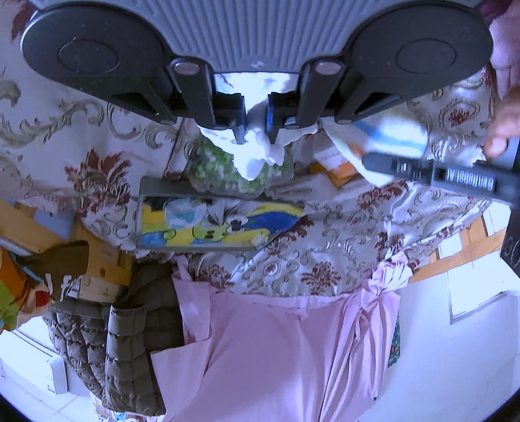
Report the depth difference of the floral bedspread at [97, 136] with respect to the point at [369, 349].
-707 mm.
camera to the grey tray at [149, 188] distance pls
381 mm.
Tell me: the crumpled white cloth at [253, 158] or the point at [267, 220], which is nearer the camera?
The crumpled white cloth at [253, 158].
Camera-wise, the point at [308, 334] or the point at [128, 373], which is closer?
The point at [128, 373].
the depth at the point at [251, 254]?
706 mm.
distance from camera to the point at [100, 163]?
296 mm.
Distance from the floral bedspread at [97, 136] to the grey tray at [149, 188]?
135 mm.
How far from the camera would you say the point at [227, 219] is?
575 mm.
